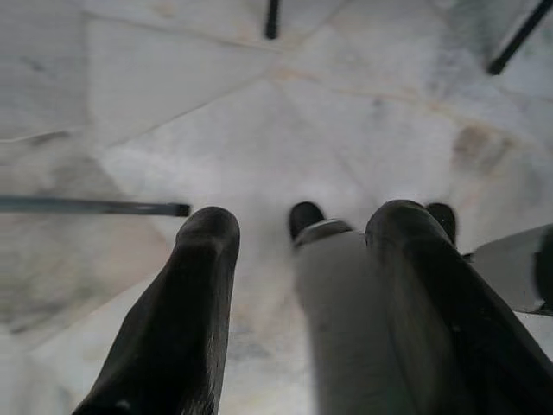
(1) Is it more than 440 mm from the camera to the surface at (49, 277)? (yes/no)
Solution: Yes.
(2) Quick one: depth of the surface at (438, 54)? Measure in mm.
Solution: ~625 mm.
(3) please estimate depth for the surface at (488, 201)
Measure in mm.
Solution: ~646 mm.
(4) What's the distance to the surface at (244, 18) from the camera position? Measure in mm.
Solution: ~595 mm.
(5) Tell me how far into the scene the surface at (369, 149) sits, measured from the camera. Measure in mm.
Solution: ~625 mm.
